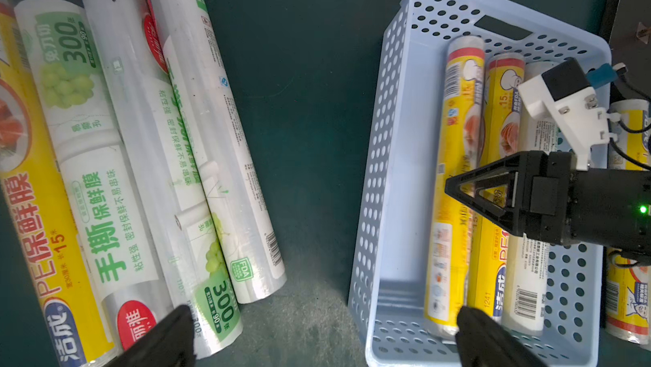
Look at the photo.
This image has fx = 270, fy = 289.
The white roll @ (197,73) must be brought in line with the gripper. Does it move left or right in the image?
Right
Can you tell me whether the basket @ (448,9) is more than 23 cm from the gripper's fingertips in a straight line?
Yes
Picture-wise, does getting the basket @ (448,9) to the white roll require moving it down or up?
Down
